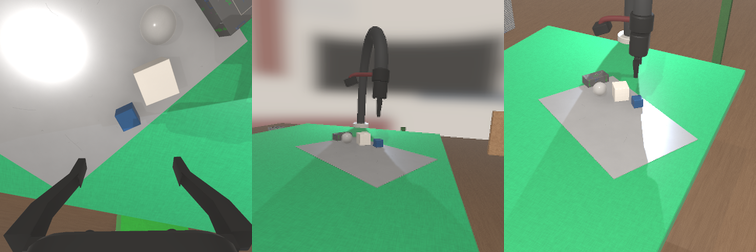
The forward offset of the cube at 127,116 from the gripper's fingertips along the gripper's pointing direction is 8.3 cm.
